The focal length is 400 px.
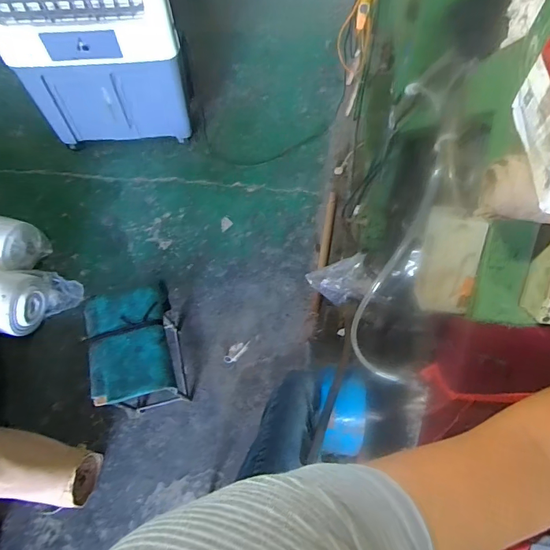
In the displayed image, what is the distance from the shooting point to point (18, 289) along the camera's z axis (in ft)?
5.457

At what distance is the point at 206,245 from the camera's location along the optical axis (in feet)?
6.585

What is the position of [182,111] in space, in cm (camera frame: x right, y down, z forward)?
(-46.8, -82.3, 201.4)

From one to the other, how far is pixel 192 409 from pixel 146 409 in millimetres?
183

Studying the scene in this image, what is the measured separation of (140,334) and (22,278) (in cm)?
71.3

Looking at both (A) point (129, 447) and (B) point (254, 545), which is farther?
(A) point (129, 447)

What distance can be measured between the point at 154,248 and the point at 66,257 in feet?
1.519

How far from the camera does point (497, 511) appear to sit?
277 millimetres

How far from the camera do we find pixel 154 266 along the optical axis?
191.3 cm

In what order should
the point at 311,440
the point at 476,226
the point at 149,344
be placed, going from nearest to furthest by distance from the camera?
the point at 476,226 → the point at 311,440 → the point at 149,344

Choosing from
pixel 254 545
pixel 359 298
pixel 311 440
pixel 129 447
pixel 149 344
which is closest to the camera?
pixel 254 545

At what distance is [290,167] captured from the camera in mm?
2177

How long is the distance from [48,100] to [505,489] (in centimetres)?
215.1

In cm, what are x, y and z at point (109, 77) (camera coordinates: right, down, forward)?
(-74.8, -89.5, 180.5)

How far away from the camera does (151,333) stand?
1.348 m

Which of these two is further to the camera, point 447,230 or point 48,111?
point 48,111

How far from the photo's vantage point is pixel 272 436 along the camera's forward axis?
76.8 centimetres

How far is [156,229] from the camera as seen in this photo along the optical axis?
77.62 inches

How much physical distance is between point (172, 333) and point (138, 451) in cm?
48.5

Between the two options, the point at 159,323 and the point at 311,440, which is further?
the point at 159,323

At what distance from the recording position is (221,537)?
0.169 metres

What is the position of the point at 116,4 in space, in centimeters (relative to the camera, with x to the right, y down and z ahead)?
(-60.5, -103.0, 152.3)

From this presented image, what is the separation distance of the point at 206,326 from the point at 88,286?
704 mm
